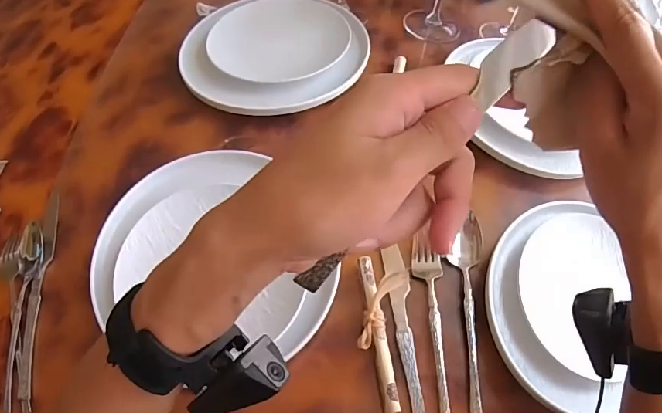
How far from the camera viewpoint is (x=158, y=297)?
210mm

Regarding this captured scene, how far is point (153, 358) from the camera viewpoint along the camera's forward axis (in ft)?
0.723

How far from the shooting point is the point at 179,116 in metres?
0.521

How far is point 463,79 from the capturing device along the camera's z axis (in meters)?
0.208

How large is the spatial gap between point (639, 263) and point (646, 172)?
58 millimetres

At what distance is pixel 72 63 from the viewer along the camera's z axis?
580 mm

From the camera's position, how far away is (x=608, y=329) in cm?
26.6

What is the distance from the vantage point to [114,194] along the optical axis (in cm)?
47.0

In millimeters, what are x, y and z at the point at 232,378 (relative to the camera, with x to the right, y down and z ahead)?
(-54, 88, 236)

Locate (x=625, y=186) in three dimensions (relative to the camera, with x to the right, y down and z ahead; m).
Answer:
(0.138, -0.015, 0.196)

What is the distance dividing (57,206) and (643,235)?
0.528m

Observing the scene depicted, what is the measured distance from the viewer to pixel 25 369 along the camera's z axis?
0.363 meters

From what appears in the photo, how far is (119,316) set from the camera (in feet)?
0.737

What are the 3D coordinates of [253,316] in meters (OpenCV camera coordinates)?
(-0.065, 0.088, 0.382)
